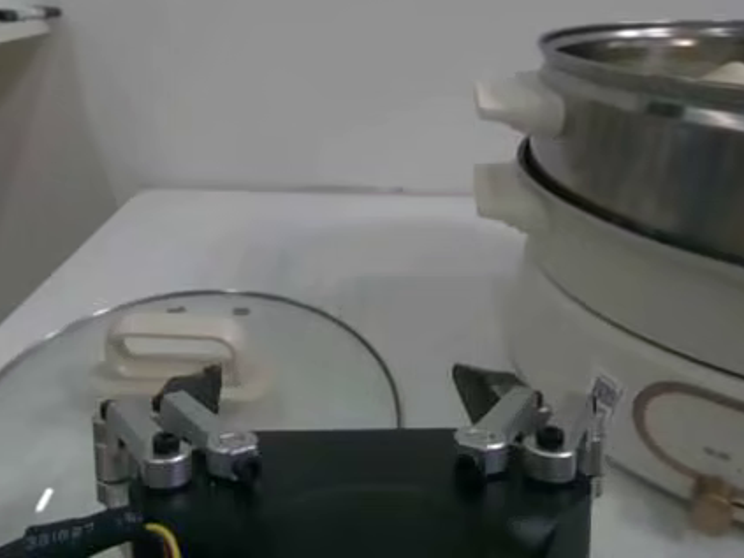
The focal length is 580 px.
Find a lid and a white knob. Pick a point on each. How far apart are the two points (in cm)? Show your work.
Lid: at (16, 460), depth: about 35.1 cm
White knob: at (517, 102), depth: about 32.6 cm
Gap across the image: about 36.3 cm
Depth gap = 35.1 - 32.6 = 2.5 cm
Distance = sqrt(gap across the image^2 + depth gap^2) = sqrt(36.3^2 + 2.5^2) = 36.4 cm
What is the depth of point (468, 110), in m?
0.68
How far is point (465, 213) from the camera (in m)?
0.67
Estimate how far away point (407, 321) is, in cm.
47.8
